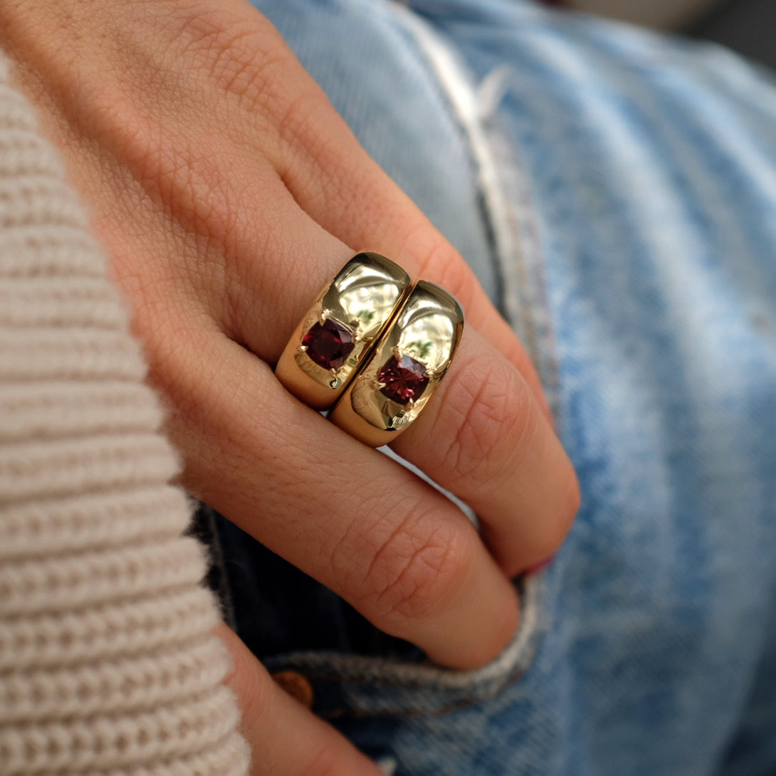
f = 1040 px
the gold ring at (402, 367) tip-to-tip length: 2 cm
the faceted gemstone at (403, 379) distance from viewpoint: 12 cm
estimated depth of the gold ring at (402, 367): 12 cm
